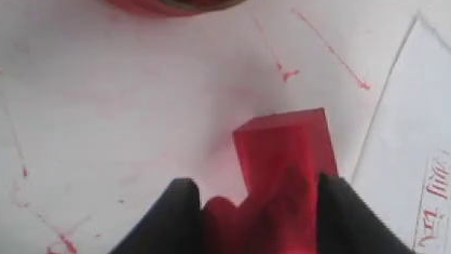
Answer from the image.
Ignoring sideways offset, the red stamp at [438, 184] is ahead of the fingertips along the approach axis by 8 centimeters.
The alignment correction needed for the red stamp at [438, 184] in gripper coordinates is 7 centimeters right and 4 centimeters down.
